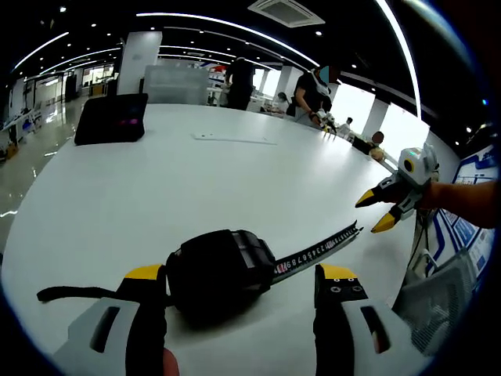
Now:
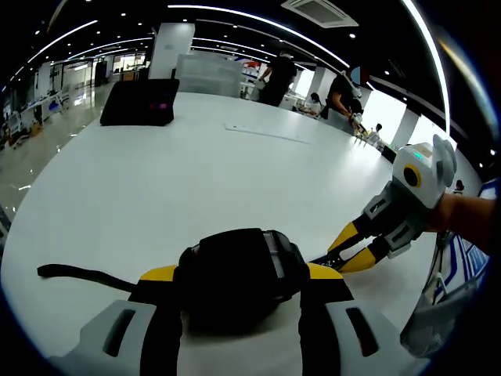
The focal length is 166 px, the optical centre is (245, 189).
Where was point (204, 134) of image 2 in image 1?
[176, 145]
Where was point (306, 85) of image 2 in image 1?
[273, 85]
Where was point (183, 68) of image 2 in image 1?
[151, 79]
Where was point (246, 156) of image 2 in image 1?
[218, 163]
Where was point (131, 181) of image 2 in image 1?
[111, 200]
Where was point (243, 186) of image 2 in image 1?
[217, 194]
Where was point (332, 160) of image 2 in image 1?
[302, 157]
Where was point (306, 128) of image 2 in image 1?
[275, 129]
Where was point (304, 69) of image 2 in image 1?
[270, 69]
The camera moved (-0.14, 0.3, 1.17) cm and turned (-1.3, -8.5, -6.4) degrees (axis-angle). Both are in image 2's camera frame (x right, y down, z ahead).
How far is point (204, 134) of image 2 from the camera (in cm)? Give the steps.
Match in image 1: (176, 145)
Lens distortion: too large to triangulate
Estimated depth ≈ 38.9 cm
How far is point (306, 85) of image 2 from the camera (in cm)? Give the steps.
Match in image 1: (273, 85)
Lens distortion: too large to triangulate
Estimated depth ≈ 529.1 cm
